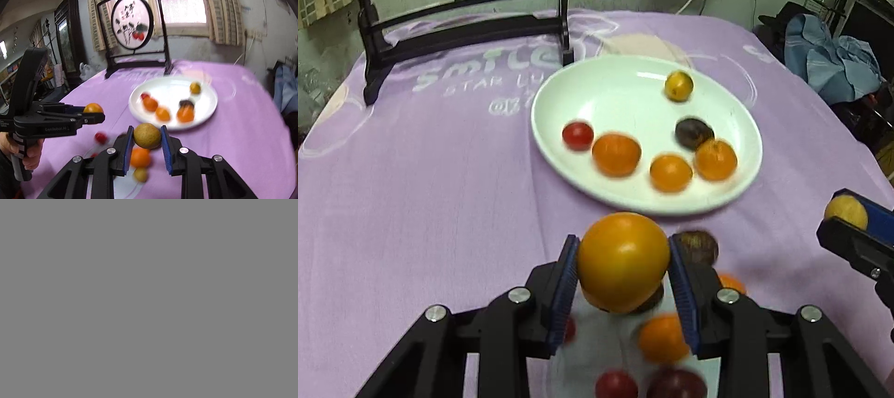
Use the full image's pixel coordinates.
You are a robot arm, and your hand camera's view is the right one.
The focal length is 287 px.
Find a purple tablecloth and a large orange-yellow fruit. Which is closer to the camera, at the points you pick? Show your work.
Purple tablecloth: at (413, 176), depth: about 23.8 cm
Large orange-yellow fruit: at (622, 262), depth: about 9.7 cm
Compare the depths: 9.7 < 23.8
Closer to the camera: large orange-yellow fruit
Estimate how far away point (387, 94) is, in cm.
32.4
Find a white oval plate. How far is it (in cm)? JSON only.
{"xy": [622, 97], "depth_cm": 35.4}
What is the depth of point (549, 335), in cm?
6.7
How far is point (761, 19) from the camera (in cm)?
105.9
